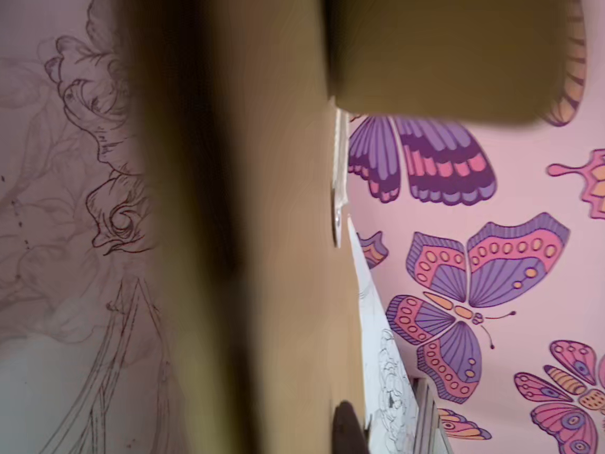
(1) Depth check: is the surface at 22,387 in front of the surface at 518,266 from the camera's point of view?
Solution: Yes
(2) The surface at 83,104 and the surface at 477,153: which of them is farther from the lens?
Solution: The surface at 477,153
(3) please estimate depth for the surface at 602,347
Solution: 0.388 meters
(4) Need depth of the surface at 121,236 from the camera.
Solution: 0.174 meters
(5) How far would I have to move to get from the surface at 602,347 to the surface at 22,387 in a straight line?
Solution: 0.520 meters
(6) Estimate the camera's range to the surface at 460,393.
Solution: 0.497 meters
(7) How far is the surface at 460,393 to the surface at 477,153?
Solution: 0.331 meters
